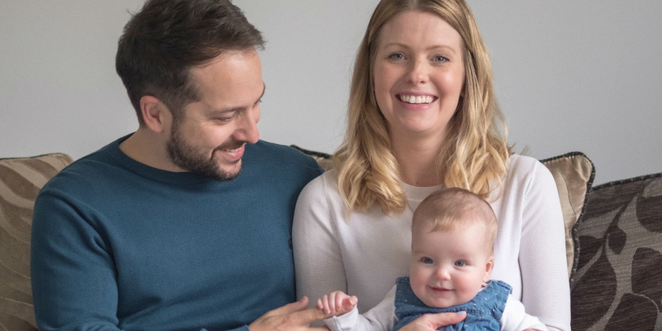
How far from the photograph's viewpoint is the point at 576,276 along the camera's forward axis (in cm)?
218

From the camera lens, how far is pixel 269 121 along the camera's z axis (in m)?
3.19

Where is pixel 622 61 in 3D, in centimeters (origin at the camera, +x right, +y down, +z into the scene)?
(122, -43, 303)

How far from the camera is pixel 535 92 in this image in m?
3.11

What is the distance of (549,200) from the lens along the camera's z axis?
2.03 m

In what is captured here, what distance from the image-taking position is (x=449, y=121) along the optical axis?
7.15 ft

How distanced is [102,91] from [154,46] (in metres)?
1.23

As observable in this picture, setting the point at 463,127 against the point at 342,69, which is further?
the point at 342,69

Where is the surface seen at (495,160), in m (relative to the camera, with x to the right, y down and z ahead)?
(0.48, -0.01, 2.10)

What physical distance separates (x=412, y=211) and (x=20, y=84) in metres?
1.86

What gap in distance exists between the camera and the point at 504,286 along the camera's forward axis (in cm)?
190

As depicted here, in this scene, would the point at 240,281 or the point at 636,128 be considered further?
the point at 636,128

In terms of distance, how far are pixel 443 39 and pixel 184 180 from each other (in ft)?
2.72

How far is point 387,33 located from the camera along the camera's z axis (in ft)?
6.78

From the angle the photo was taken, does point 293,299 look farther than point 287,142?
No

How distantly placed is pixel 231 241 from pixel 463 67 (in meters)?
0.83

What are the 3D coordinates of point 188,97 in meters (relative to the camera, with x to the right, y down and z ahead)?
(-0.39, -0.19, 1.96)

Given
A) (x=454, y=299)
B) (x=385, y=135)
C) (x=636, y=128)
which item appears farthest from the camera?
(x=636, y=128)

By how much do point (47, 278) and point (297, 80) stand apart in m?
1.58

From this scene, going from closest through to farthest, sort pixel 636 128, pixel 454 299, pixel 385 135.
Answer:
pixel 454 299 < pixel 385 135 < pixel 636 128

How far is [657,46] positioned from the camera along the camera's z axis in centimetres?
299

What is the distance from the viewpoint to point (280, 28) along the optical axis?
311 centimetres

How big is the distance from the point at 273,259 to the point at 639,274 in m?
1.05
